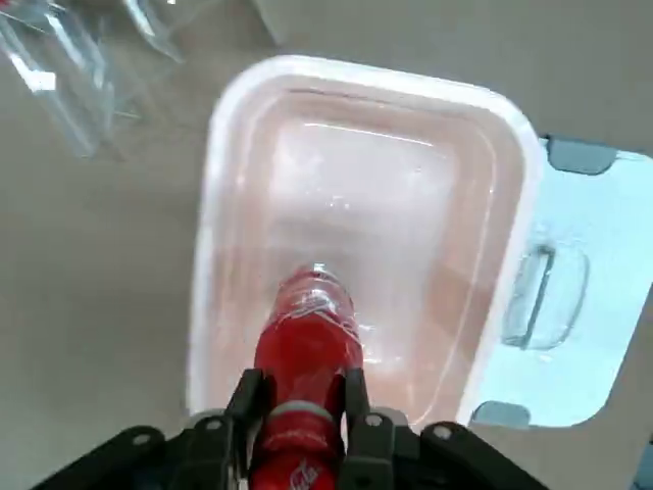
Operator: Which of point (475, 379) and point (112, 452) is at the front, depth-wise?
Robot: point (112, 452)
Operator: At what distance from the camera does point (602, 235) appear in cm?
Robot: 41.6
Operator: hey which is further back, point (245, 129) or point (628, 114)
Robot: point (628, 114)
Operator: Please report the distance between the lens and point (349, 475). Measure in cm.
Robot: 8.0
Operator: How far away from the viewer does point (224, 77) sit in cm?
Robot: 40.3
